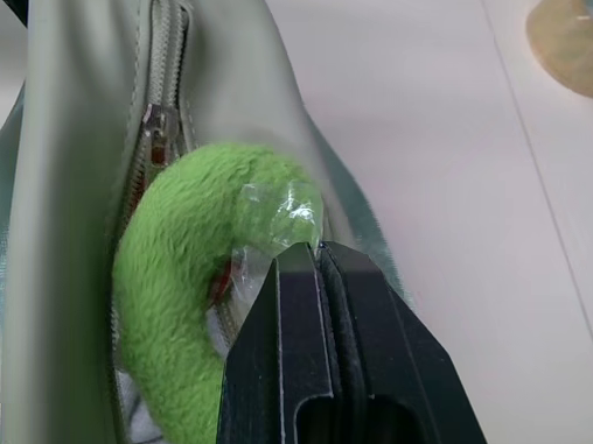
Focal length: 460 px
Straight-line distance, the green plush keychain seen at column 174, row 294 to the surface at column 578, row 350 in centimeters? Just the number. 29.5
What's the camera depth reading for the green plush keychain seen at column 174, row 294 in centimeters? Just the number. 9.7
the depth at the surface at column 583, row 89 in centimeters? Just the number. 38.8
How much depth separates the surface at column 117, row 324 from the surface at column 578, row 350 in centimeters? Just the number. 20.4
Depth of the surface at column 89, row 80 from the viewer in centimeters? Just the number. 10.4
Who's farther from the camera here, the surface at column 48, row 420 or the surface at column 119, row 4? surface at column 119, row 4
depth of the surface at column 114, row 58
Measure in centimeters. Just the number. 11.1
